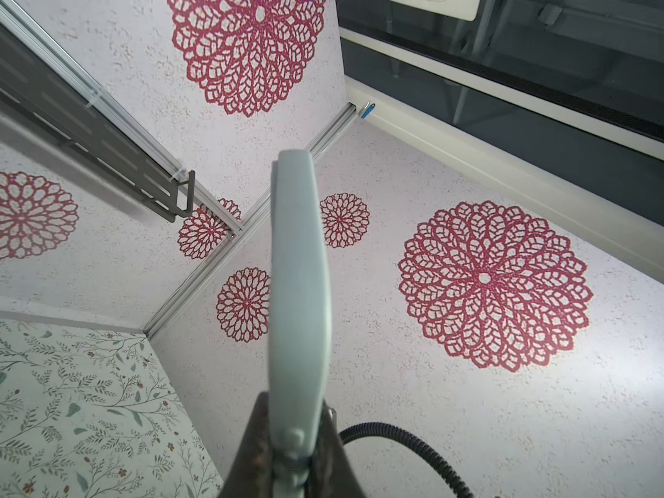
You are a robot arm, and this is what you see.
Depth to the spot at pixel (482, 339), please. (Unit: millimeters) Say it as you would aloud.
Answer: Six hundred ninety-one millimetres.
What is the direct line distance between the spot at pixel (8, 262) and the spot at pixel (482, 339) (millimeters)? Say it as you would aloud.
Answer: Nine hundred eighty-four millimetres.
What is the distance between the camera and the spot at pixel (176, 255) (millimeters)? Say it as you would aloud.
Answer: Seven hundred forty-eight millimetres.
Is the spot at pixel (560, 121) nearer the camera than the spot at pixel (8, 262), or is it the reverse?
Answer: The spot at pixel (8, 262).
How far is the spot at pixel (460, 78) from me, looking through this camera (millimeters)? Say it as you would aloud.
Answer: One thousand nine hundred fifty-six millimetres.
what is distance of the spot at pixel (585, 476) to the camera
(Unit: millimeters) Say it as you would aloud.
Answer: Five hundred ninety-seven millimetres.
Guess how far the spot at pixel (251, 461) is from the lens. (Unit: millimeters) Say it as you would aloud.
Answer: Sixty-four millimetres.
